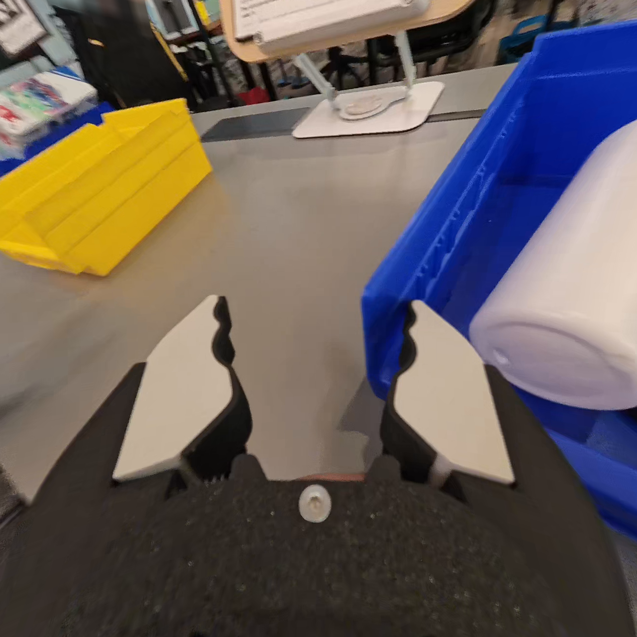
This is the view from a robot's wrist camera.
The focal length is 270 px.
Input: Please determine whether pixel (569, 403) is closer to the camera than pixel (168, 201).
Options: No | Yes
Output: Yes
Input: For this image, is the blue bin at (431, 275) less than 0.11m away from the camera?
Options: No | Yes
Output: No
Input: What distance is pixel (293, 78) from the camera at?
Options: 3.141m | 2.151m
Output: 3.141m
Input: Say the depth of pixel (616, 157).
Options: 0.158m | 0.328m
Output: 0.158m
